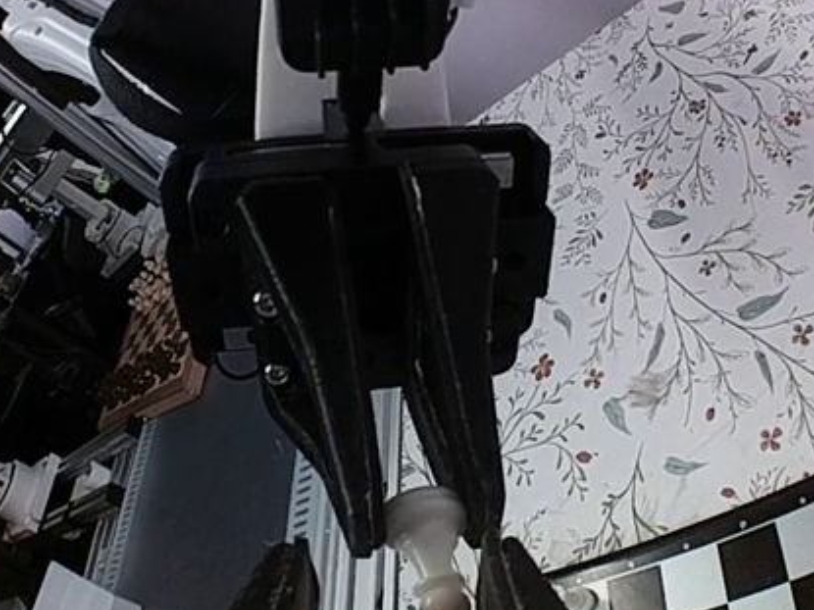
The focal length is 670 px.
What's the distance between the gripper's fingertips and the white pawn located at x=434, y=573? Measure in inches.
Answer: 0.3in
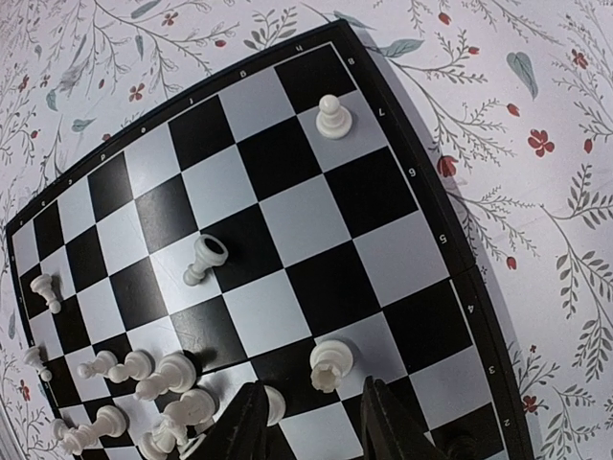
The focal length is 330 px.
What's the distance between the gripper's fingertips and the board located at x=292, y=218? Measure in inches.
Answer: 2.9in
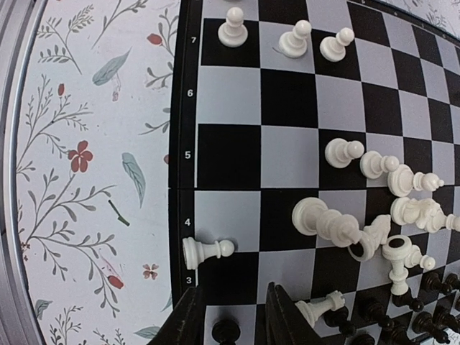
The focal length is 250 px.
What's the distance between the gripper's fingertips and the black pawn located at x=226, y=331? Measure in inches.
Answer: 1.6in
